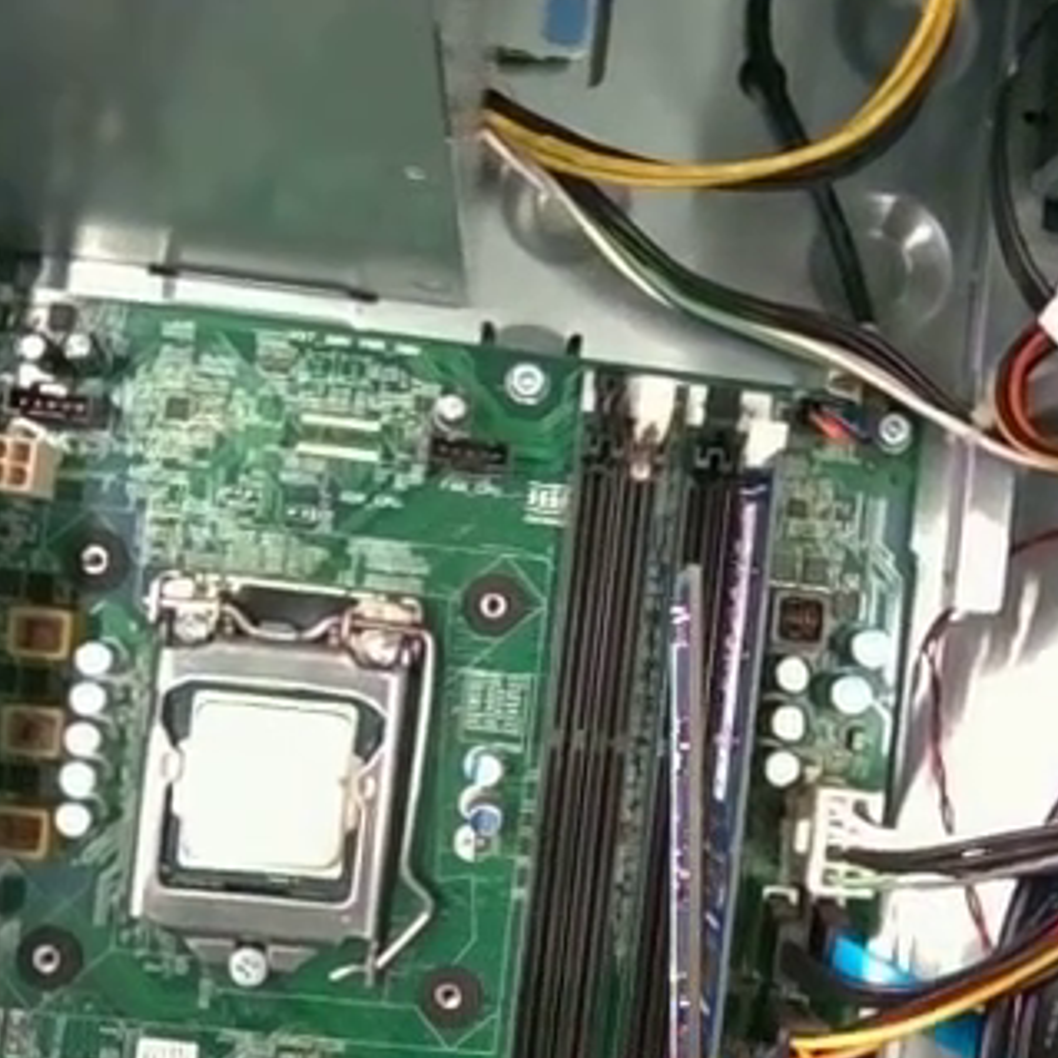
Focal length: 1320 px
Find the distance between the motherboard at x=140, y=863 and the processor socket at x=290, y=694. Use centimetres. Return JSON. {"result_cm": 4.1}
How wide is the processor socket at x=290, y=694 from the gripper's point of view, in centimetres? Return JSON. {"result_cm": 4.9}
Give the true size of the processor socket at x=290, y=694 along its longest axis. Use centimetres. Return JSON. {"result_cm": 6.9}
